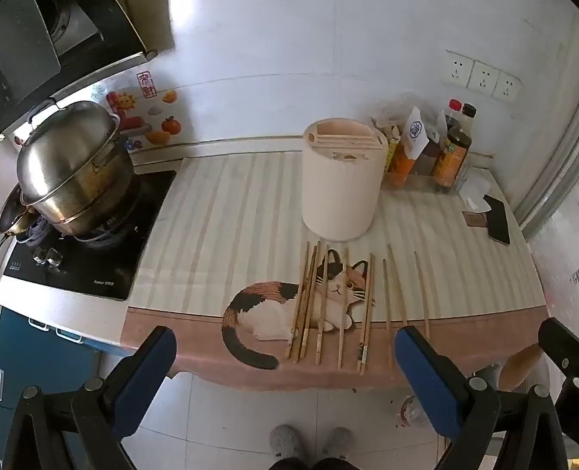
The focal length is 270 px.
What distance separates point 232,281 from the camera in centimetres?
49.3

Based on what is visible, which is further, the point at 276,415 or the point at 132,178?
the point at 276,415

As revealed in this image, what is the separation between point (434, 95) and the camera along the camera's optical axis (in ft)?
1.74

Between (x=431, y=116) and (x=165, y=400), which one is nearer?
(x=431, y=116)

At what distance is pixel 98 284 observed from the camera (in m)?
0.49

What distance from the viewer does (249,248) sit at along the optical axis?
0.53 m

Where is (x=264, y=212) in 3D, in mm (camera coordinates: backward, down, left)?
(-588, -51, 55)

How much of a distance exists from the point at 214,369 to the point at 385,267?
381mm

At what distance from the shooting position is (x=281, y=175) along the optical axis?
0.66m

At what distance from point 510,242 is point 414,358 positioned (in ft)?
2.20

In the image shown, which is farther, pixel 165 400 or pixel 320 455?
pixel 165 400

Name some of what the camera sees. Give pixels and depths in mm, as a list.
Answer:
- cream utensil holder (343, 182): 406 mm

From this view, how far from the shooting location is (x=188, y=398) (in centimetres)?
98.6

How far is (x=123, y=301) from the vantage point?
1.541 feet

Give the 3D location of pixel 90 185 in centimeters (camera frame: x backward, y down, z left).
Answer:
(-41.7, -10.7, 39.9)

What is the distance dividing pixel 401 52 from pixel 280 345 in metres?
0.66

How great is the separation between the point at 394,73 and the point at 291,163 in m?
0.36

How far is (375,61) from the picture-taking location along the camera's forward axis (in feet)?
1.60
